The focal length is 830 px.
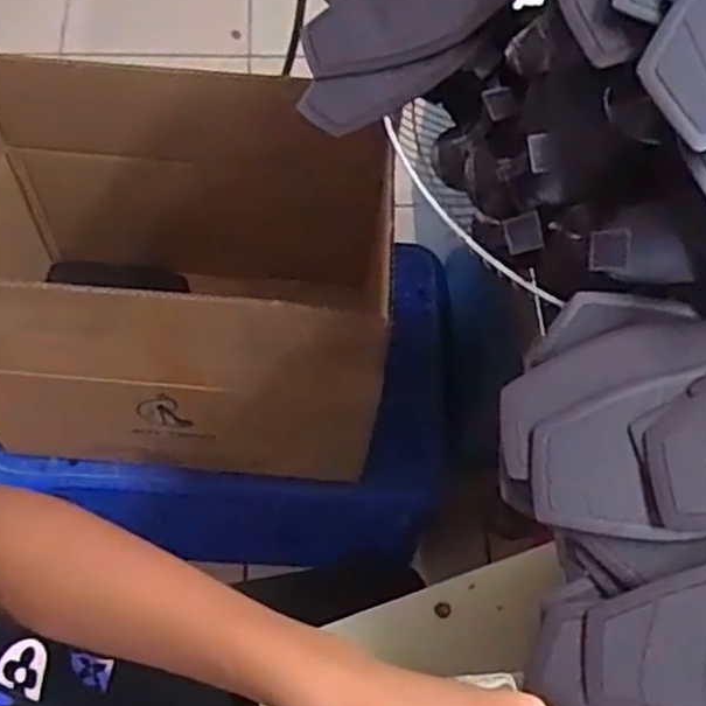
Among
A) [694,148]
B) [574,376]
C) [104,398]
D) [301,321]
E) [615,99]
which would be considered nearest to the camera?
[694,148]

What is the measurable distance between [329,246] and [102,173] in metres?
0.298

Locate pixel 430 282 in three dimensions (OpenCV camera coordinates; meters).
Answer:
(0.109, -0.098, 1.195)

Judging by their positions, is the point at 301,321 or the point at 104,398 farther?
the point at 104,398

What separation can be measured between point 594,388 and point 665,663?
0.141m

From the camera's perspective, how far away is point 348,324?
74.2cm

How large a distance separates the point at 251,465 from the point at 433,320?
13.62 inches

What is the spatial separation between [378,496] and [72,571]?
0.669 meters

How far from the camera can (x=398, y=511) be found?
1048 millimetres

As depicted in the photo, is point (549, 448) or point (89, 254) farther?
point (89, 254)

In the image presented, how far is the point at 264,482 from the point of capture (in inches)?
41.01

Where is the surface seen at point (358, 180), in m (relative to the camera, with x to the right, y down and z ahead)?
(0.006, -0.204, 1.009)

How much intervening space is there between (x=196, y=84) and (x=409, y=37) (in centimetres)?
37.4

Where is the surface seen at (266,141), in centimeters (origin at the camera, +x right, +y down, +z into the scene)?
(-9.7, -23.5, 94.8)

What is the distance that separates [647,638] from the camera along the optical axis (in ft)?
1.326

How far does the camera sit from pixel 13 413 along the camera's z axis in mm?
916

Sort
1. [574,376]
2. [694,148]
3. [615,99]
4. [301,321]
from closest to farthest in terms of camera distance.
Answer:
[694,148] < [574,376] < [615,99] < [301,321]

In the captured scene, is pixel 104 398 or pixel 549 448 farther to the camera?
pixel 104 398

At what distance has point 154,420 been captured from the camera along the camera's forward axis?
2.991 ft

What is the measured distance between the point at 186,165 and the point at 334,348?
36.0 centimetres

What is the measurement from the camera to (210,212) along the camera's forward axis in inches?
41.71

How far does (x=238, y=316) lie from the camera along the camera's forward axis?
737 millimetres

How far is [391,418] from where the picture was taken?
3.673ft
